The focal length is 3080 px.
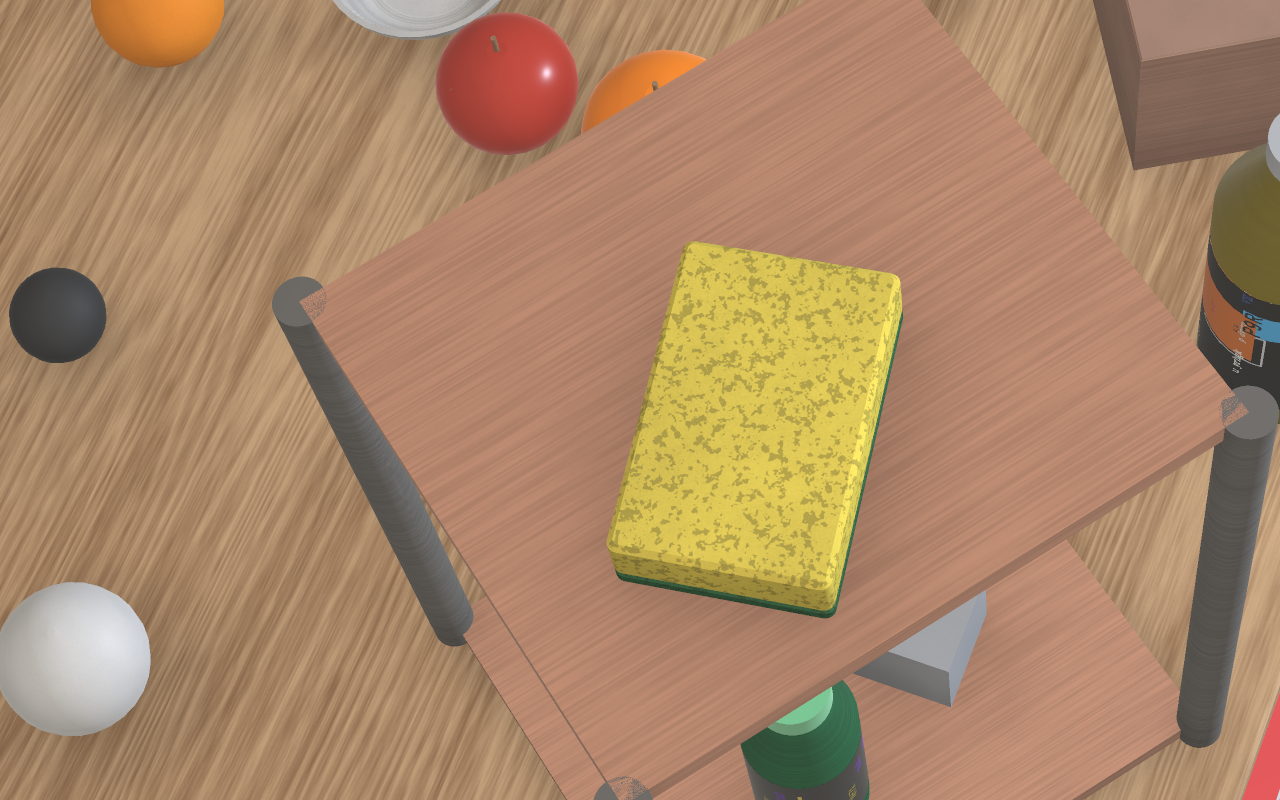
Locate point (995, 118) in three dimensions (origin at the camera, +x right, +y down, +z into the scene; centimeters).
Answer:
(11.9, -9.4, 102.9)

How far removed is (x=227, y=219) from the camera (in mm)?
1409

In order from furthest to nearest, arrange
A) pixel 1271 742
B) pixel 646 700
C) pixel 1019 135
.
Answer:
1. pixel 1271 742
2. pixel 1019 135
3. pixel 646 700

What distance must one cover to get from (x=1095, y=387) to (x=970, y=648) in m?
0.299

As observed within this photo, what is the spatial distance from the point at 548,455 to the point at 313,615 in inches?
13.90

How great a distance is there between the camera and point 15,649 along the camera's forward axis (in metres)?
1.266

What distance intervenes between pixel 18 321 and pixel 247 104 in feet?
0.515

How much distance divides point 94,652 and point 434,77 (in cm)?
32.8

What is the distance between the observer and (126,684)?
1274 millimetres

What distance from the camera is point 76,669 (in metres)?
1.261

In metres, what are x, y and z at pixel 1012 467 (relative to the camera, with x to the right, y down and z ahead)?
(0.118, 0.021, 0.976)

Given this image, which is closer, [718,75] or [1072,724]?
[718,75]

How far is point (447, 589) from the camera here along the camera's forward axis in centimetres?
125.6

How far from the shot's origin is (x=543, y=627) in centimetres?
97.1

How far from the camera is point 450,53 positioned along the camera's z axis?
4.498ft

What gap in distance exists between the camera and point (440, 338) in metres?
1.018
